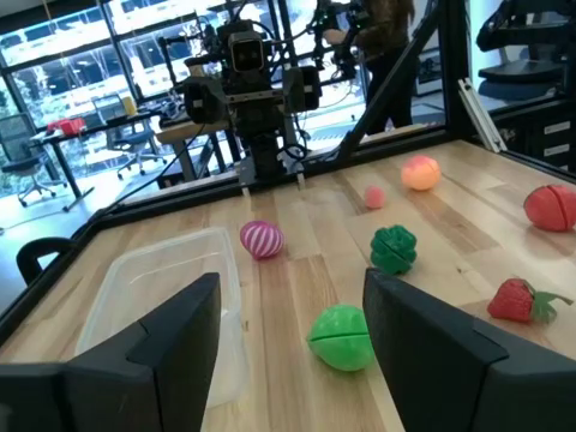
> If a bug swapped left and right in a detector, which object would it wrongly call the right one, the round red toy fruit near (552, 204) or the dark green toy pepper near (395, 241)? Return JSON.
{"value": "the dark green toy pepper"}
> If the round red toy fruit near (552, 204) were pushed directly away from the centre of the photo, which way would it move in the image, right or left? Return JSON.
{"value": "right"}
